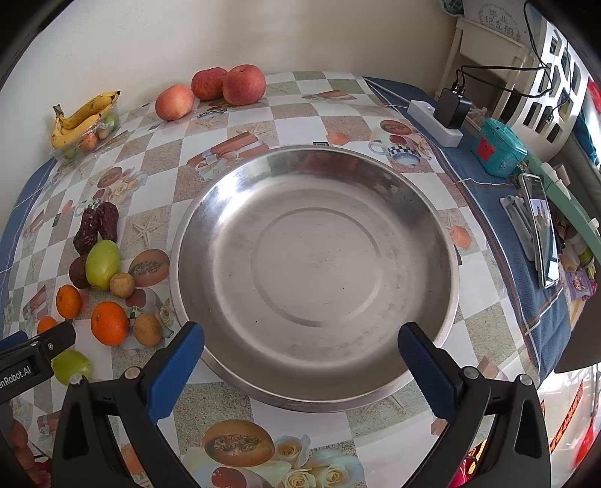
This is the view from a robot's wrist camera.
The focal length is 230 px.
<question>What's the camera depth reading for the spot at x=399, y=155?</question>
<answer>25.7 cm</answer>
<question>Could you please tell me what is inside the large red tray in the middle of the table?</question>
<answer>The large tray is actually silver-coloured metal, and it is empty.</answer>
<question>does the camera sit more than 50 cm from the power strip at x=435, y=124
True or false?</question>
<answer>false</answer>
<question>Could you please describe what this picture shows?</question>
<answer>A robotic gripper is positioned over a table with a checkered, patterned cover, where a large round metal tray sits empty among various fruits, a bowl of bananas and a few household items.</answer>
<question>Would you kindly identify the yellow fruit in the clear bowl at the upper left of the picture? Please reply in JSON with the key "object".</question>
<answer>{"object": "bananas"}</answer>
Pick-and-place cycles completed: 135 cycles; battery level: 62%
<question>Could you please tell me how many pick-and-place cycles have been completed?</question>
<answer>135 pick-and-place cycles have been completed.</answer>
